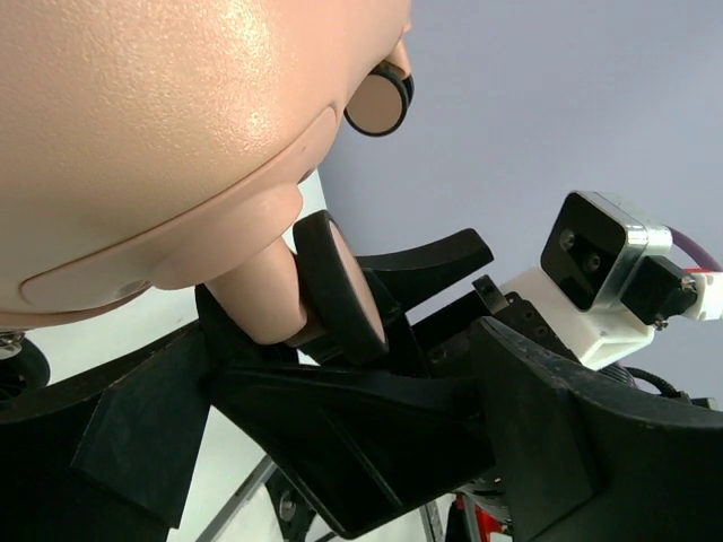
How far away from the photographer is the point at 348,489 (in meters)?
0.148

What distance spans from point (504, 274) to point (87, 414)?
693 millimetres

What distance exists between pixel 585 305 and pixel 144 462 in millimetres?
172

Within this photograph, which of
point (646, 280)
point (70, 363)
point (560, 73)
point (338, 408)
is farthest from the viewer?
point (560, 73)

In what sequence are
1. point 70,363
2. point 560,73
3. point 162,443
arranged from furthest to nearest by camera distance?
point 560,73
point 70,363
point 162,443

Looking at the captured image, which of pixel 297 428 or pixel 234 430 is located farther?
pixel 234 430

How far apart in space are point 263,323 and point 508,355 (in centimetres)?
6.7

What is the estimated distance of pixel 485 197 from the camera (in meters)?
0.691

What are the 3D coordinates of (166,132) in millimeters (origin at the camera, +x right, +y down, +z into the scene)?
(-34, -25, 76)

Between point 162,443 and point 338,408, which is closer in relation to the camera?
point 162,443

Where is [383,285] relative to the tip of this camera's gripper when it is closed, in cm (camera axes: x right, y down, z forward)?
(1.4, -1.3, 4.6)

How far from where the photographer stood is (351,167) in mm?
742

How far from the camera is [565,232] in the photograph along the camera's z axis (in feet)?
0.661

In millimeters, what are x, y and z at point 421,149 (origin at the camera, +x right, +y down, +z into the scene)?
(91, -203, 701)

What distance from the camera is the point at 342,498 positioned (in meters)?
0.149

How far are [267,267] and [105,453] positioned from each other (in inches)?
2.20

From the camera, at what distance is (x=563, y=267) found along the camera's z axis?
7.96 inches

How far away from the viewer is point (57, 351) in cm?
27.7

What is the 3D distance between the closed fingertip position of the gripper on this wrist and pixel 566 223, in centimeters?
11.8

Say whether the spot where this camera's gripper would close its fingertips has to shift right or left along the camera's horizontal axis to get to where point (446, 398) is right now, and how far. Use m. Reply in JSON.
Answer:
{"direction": "right", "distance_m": 0.031}

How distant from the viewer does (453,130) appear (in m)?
0.680

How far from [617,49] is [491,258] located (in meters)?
0.560

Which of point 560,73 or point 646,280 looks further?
point 560,73

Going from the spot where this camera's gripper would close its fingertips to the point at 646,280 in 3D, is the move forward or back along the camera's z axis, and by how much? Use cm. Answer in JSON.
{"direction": "forward", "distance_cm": 2.7}

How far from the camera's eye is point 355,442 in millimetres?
143

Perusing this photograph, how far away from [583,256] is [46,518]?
19.5cm

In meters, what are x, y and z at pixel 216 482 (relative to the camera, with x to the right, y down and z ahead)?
(-0.131, 0.182, 0.388)
